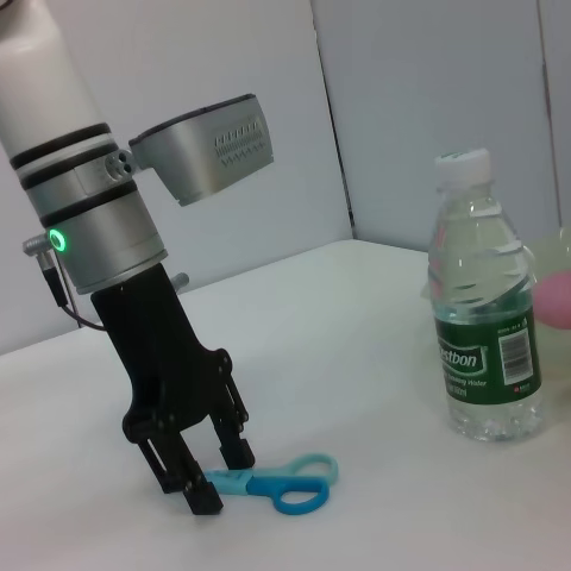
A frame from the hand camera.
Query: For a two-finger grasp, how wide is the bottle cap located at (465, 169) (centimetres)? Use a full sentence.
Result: The bottle cap located at (465, 169) measures 2.0 cm across.
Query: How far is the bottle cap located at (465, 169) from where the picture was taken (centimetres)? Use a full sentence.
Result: In camera coordinates, the bottle cap located at (465, 169) has a depth of 41.1 cm.
